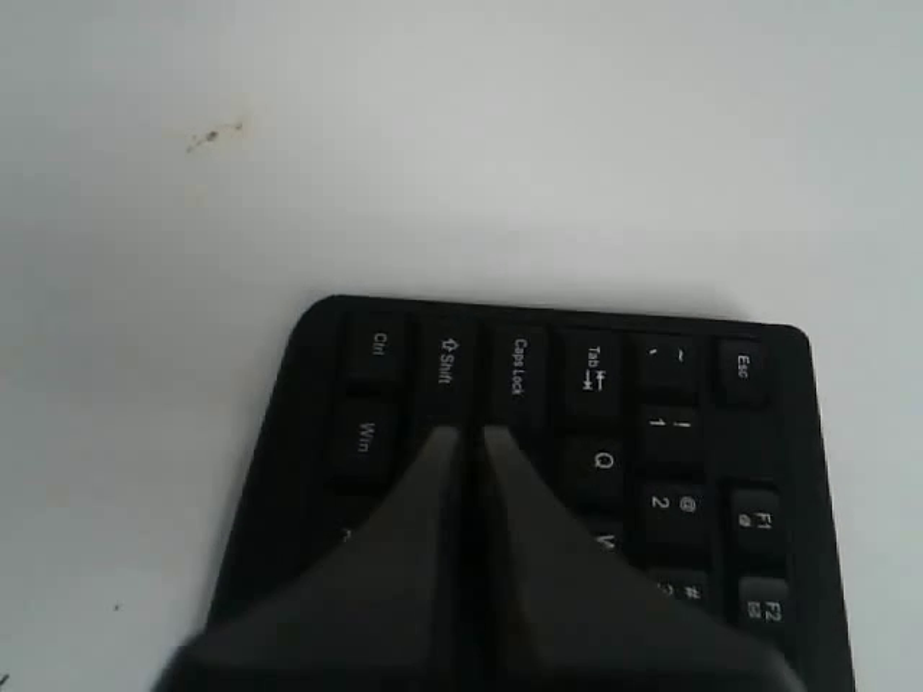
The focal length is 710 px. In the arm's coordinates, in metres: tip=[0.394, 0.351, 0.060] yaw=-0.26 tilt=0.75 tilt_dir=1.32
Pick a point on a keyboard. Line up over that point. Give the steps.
Keyboard: at (671, 428)
Where the gripper would land: (463, 547)
Error right in the picture ~ 0.050 m
Error up in the picture ~ 0.027 m
Picture right, in the arm's axes = (cos(yaw), sin(yaw)) = (cos(-0.26), sin(-0.26)) = (0.966, -0.257)
Picture up, in the arm's axes = (-sin(yaw), cos(yaw)) = (0.257, 0.966)
Move = error right * picture right + error up * picture up = 0.050 * (0.966, -0.257) + 0.027 * (0.257, 0.966) = (0.055, 0.013) m
Goal = tip + move = (0.394, 0.351) + (0.055, 0.013) = (0.449, 0.364) m
Length of the move = sqrt(0.055**2 + 0.013**2) = 0.057 m
Lined up before the move (within 0.02 m)? 0.057 >= 0.02, so no
